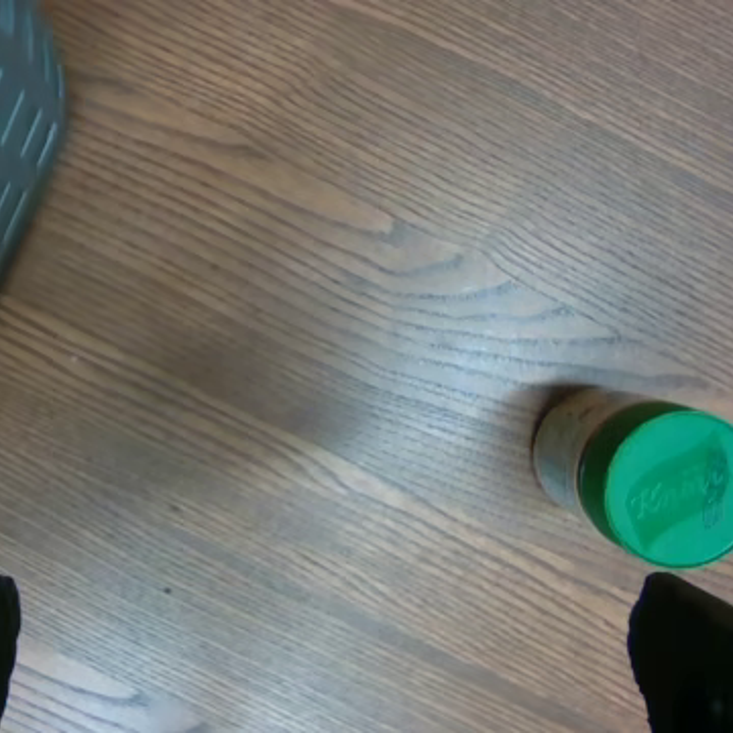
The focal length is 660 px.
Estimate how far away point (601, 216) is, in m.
0.34
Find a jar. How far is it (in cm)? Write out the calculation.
Location: (646, 465)
Edges: (616, 543), (675, 406)
Span in the image = √((675 − 616)² + (543 − 406)²) = 149 px
Real span ≈ 5.9 cm
Depth = focal length × real span ÷ span in the image = 660 × 5.9 ÷ 149 = 26.1 cm
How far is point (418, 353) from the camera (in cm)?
34.2
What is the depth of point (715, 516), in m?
0.26
